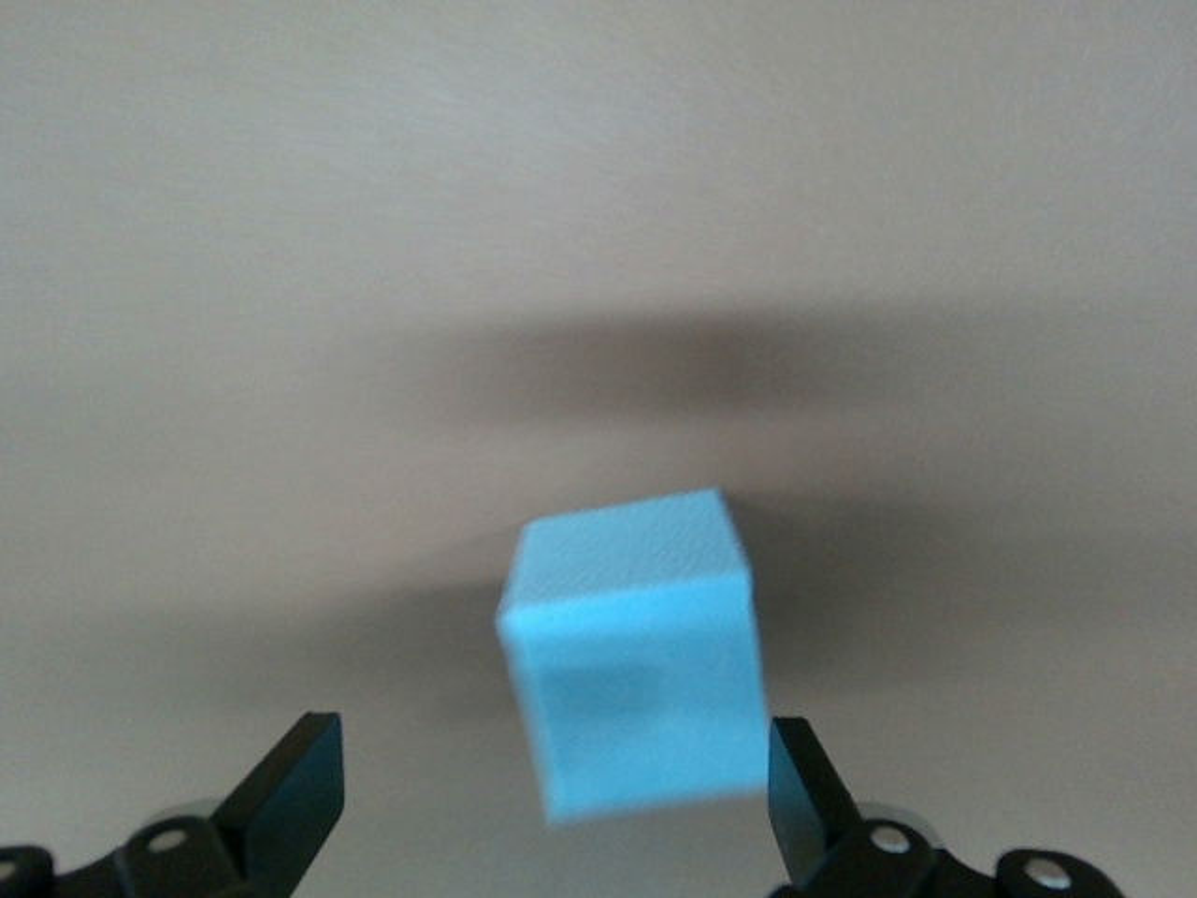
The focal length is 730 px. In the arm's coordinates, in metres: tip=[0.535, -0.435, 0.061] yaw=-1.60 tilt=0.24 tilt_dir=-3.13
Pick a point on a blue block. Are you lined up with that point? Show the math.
Blue block: pixel (636, 655)
Spot straight below the gripper: (559, 715)
Offset right in the image ≈ 0.019 m
Offset up in the image ≈ 0.016 m
Image right, in the arm's axes = (cos(yaw), sin(yaw)) = (cos(-1.60), sin(-1.60)) = (-0.029, -1.000)
Image up, in the arm's axes = (-sin(yaw), cos(yaw)) = (1.000, -0.029)
Move = offset right × image right + offset up × image up = 0.019 × (-0.029, -1.000) + 0.016 × (1.000, -0.029) = (0.015, -0.019) m
New position = tip + move = (0.535, -0.435) + (0.015, -0.019) = (0.550, -0.454) m
Distance to move = √(0.015² + (-0.019)²) = 0.024 m
Lined up (within 0.02 m)? 0.024 ≥ 0.02, so no
